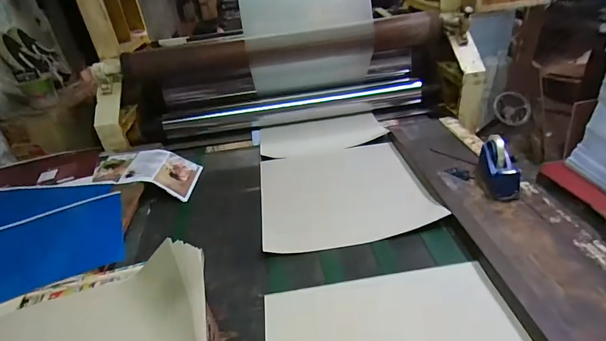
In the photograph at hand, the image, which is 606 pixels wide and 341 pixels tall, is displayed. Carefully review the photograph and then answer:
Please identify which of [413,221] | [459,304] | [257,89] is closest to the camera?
[459,304]

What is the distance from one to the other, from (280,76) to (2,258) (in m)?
0.999

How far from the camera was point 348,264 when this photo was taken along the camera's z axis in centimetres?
80.7

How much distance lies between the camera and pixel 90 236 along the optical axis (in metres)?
0.994

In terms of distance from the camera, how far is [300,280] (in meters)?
0.785

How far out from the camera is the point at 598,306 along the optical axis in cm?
65.4

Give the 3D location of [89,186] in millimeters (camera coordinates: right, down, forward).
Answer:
(-614, 46, 1047)

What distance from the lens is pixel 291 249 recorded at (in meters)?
0.849

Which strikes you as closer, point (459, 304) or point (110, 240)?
point (459, 304)

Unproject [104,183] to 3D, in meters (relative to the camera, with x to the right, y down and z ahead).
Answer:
(-0.570, 0.037, 1.047)

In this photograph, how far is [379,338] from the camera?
70.7cm

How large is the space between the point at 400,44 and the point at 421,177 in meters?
0.594

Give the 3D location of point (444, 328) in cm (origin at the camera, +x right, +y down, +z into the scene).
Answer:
(25.2, 28.1, 64.9)

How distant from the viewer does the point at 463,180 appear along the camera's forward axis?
3.343 feet

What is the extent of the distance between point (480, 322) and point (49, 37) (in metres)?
2.030

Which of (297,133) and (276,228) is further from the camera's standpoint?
(297,133)

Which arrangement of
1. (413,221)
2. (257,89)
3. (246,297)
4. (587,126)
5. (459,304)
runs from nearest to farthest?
(459,304) → (246,297) → (413,221) → (257,89) → (587,126)

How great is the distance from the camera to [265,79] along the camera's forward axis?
1374 millimetres

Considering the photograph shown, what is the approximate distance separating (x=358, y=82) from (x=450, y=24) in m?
0.391

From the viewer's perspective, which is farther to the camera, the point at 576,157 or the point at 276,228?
the point at 576,157

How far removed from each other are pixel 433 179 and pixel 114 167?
94.0cm

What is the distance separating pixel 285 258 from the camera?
836 millimetres

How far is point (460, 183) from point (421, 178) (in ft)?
0.388
